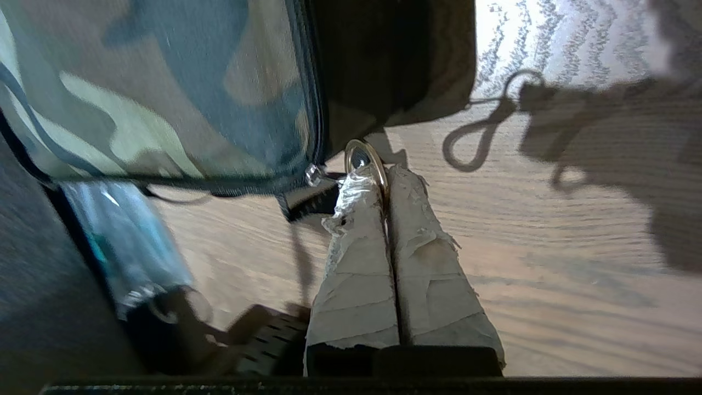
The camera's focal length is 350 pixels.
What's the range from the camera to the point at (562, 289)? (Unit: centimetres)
32.4 centimetres.
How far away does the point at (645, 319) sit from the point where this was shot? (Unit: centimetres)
30.0 centimetres.
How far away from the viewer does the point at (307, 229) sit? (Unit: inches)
17.9 inches.
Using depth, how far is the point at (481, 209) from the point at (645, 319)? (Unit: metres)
0.165 metres.
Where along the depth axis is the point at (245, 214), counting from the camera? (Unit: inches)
19.9 inches.
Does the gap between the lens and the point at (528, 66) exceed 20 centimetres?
Yep.
